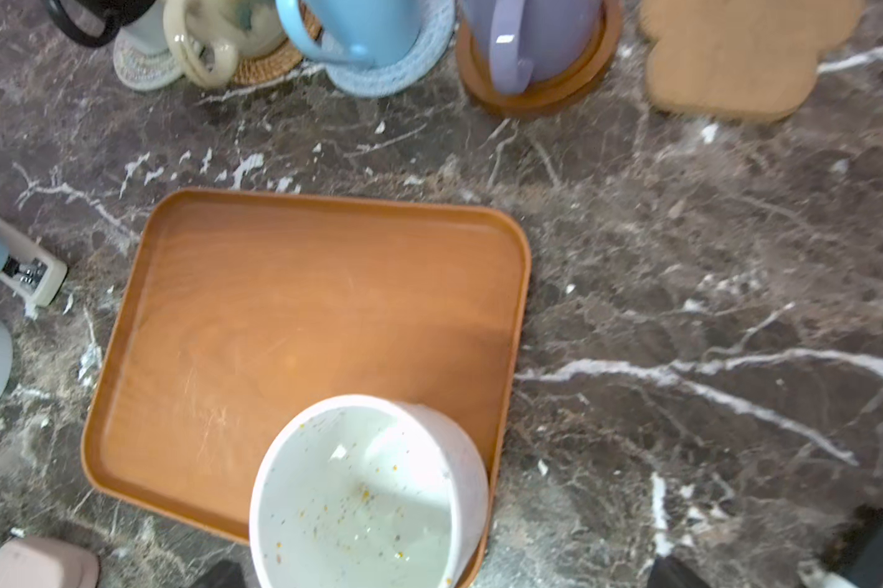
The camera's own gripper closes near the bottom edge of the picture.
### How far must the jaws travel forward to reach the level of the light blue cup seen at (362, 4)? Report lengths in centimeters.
25.8 cm.

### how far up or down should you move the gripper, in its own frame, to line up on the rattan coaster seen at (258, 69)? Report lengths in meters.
0.121 m up.

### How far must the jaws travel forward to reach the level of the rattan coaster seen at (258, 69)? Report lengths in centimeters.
34.9 cm.

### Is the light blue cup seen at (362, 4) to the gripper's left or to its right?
Left.

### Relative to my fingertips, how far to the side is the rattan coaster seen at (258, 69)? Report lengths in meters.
0.150 m left.

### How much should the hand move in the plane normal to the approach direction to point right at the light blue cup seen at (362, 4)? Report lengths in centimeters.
4.7 cm left; 14.6 cm up.

